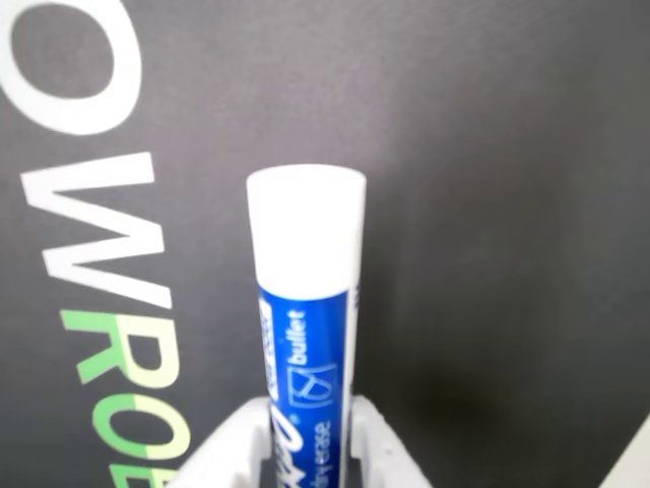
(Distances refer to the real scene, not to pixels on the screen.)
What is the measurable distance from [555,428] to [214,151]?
0.648ft

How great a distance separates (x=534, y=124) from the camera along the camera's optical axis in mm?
111

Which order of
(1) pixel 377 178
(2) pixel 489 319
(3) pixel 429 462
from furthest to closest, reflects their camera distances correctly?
(3) pixel 429 462
(2) pixel 489 319
(1) pixel 377 178

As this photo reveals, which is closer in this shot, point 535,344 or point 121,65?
point 121,65

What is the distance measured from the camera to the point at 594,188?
0.119m

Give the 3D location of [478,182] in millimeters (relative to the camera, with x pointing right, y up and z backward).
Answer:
(53, 23, -120)

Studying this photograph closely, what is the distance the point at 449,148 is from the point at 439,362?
0.093m

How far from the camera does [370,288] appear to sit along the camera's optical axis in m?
0.141

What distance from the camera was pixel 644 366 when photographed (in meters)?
0.151

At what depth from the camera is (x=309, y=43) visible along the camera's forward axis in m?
0.105

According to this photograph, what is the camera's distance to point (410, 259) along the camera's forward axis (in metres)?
0.135

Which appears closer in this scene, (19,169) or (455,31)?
(455,31)

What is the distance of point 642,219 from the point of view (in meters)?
0.122

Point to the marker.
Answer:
(306, 296)

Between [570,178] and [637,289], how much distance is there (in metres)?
0.057

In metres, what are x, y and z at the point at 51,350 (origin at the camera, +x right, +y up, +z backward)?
(-0.132, -0.049, -0.170)

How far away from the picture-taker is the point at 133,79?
114 millimetres

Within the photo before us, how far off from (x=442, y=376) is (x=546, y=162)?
0.099 m
